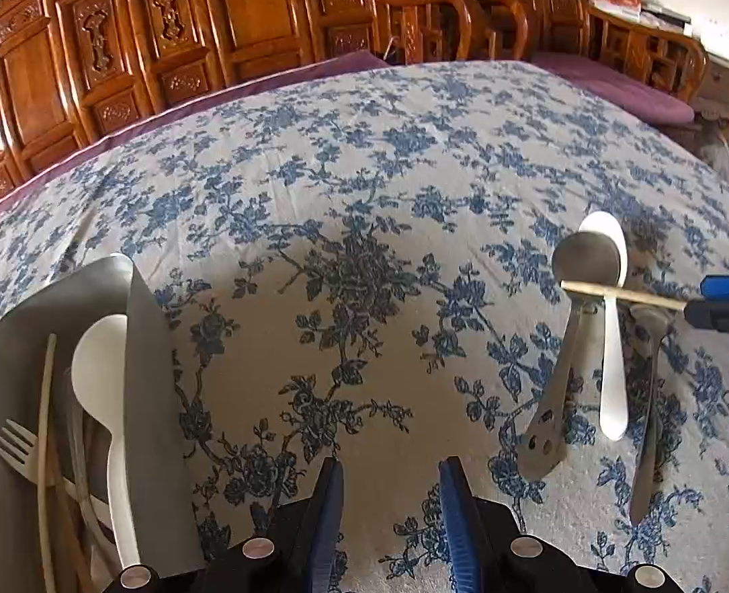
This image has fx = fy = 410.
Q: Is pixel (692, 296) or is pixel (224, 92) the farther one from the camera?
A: pixel (224, 92)
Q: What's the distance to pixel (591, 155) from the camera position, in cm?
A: 35.1 cm
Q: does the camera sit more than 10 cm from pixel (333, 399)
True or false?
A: true
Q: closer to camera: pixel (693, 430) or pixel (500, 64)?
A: pixel (693, 430)
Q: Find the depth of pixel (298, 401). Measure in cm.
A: 19.0 cm
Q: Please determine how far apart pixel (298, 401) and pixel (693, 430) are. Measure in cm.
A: 20.2 cm
